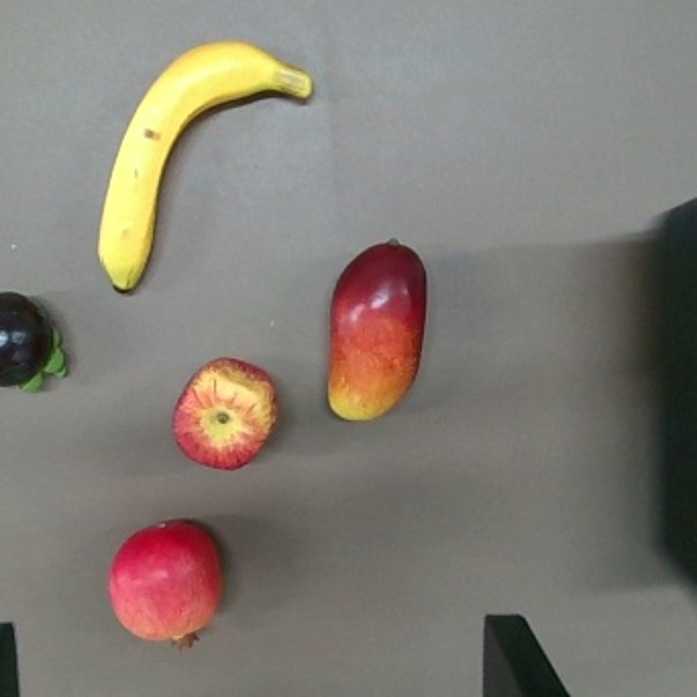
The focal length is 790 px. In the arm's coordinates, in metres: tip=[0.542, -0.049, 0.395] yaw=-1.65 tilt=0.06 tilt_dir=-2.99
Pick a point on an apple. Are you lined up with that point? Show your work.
Apple: pixel (225, 418)
Spot straight below the gripper: (284, 342)
Gap right in the picture ~ -0.038 m
Gap up in the picture ~ -0.040 m
Picture right, in the arm's axes = (cos(yaw), sin(yaw)) = (cos(-1.65), sin(-1.65)) = (-0.079, -0.997)
Picture up, in the arm's axes = (-sin(yaw), cos(yaw)) = (0.997, -0.079)
Move = gap right * picture right + gap up * picture up = -0.038 * (-0.079, -0.997) + (-0.040) * (0.997, -0.079) = (-0.037, 0.041) m
Goal = tip + move = (0.542, -0.049) + (-0.037, 0.041) = (0.505, -0.008) m
Length of the move = sqrt((-0.037)**2 + 0.041**2) = 0.055 m
Lined up (within 0.02 m)? 0.055 >= 0.02, so no
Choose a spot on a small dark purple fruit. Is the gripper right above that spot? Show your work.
Small dark purple fruit: pixel (7, 347)
Spot straight below the gripper: (284, 342)
Gap right in the picture ~ -0.178 m
Gap up in the picture ~ 0.008 m
Picture right, in the arm's axes = (cos(yaw), sin(yaw)) = (cos(-1.65), sin(-1.65)) = (-0.079, -0.997)
Picture up, in the arm's axes = (-sin(yaw), cos(yaw)) = (0.997, -0.079)
Move = gap right * picture right + gap up * picture up = -0.178 * (-0.079, -0.997) + 0.008 * (0.997, -0.079) = (0.022, 0.177) m
Goal = tip + move = (0.542, -0.049) + (0.022, 0.177) = (0.564, 0.128) m
Length of the move = sqrt(0.022**2 + 0.177**2) = 0.178 m
Lined up (within 0.02 m)? 0.178 >= 0.02, so no
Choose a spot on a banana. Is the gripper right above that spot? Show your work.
Banana: pixel (210, 74)
Spot straight below the gripper: (284, 342)
Gap right in the picture ~ -0.042 m
Gap up in the picture ~ 0.179 m
Picture right, in the arm's axes = (cos(yaw), sin(yaw)) = (cos(-1.65), sin(-1.65)) = (-0.079, -0.997)
Picture up, in the arm's axes = (-sin(yaw), cos(yaw)) = (0.997, -0.079)
Move = gap right * picture right + gap up * picture up = -0.042 * (-0.079, -0.997) + 0.179 * (0.997, -0.079) = (0.182, 0.028) m
Goal = tip + move = (0.542, -0.049) + (0.182, 0.028) = (0.724, -0.021) m
Length of the move = sqrt(0.182**2 + 0.028**2) = 0.184 m
Lined up (within 0.02 m)? 0.184 >= 0.02, so no
